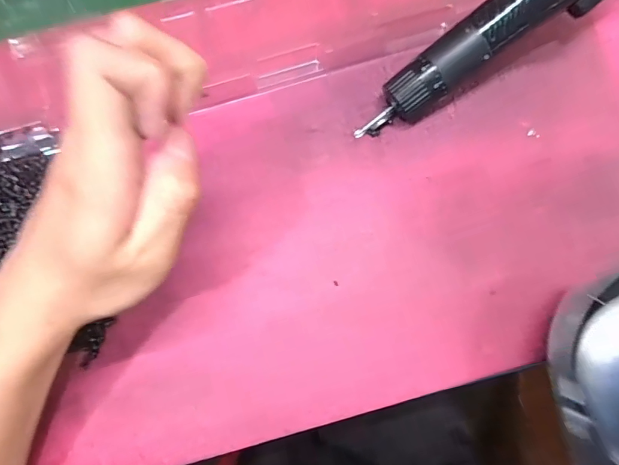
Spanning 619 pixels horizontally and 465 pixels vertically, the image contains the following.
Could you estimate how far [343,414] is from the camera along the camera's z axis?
25.2 cm

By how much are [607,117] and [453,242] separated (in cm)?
14.8

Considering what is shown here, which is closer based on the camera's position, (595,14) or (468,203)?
(468,203)

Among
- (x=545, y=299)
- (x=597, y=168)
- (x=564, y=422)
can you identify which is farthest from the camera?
(x=597, y=168)

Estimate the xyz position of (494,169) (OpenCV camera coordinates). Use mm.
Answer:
(125, -42, 302)

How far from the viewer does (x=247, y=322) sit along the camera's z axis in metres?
0.259

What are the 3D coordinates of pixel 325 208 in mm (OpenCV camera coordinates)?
(9, -16, 286)

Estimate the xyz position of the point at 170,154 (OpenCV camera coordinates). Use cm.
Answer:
(-5.4, -3.0, 15.6)

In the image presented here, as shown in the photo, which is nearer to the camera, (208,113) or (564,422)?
(564,422)

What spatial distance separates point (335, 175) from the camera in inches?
11.61

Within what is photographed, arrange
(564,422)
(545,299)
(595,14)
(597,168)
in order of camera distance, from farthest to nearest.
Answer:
(595,14), (597,168), (545,299), (564,422)

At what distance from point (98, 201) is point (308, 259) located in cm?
15.7

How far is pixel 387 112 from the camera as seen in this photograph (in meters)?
0.303

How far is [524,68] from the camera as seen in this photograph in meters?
0.326

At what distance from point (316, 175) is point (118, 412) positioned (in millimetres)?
200

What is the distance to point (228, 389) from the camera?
0.250m

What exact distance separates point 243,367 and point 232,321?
29 millimetres

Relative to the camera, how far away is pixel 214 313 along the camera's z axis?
0.258m

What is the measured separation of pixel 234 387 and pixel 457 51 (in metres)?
0.256

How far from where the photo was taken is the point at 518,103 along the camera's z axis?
31.8cm

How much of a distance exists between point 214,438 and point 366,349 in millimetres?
108

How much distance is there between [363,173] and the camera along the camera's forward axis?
0.975 ft

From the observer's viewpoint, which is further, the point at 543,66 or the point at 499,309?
the point at 543,66
